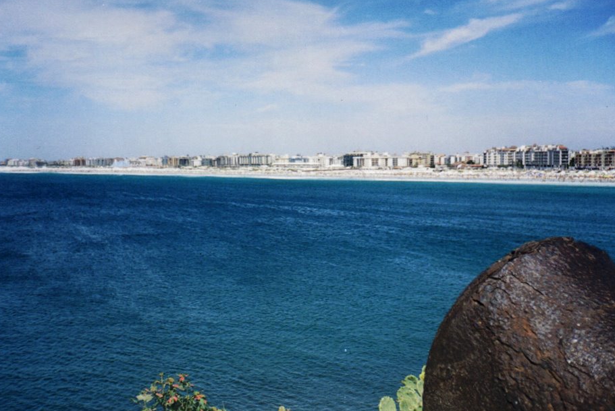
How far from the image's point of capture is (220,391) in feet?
43.3

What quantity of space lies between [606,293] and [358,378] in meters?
12.4

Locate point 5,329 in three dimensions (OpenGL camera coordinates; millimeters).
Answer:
(-10848, -4469, -18278)

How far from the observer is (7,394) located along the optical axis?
13337 millimetres

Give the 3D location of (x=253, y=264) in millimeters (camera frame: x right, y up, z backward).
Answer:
(-3160, -3442, -29792)

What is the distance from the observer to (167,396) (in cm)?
509

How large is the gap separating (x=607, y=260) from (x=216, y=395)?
1195 centimetres

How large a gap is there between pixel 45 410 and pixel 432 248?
2703cm

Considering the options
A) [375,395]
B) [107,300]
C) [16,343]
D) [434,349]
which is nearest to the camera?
[434,349]

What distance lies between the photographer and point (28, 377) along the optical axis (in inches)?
568

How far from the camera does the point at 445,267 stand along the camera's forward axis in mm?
28332

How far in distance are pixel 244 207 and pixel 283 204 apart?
22.5 ft

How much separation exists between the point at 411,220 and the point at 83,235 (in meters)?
30.6

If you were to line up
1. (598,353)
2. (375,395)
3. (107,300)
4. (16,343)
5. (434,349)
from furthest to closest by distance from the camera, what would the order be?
(107,300)
(16,343)
(375,395)
(434,349)
(598,353)

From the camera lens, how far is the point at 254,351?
52.6 ft

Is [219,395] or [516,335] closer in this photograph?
[516,335]

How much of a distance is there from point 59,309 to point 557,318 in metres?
21.8

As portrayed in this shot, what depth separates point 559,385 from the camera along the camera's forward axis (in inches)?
86.6

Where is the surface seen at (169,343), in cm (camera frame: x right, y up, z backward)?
(-455, -453, -1671)

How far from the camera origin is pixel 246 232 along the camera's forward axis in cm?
4331

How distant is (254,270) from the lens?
28.0 metres

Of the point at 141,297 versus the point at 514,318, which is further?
the point at 141,297

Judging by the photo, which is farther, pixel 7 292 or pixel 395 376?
pixel 7 292
